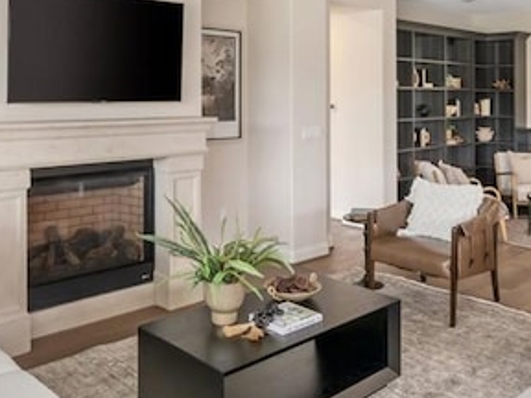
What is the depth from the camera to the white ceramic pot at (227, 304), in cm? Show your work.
Edge pixels: (224, 283), (224, 326)
Real size across the view ≈ 18.6 cm
Apparent size = 326 − 283 = 43 px
Focal length ≈ 600 px
Distance from the camera = focal length × real size / apparent size = 600 × 18.6 / 43 = 259.5 cm
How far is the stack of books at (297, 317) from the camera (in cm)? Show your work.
Edge pixels: (267, 332), (321, 313)
Real size across the view ≈ 25.0 cm
Apparent size = √((321 − 267)² + (332 − 313)²) = 57 px
Distance from the camera = focal length × real size / apparent size = 600 × 25.0 / 57 = 263.2 cm
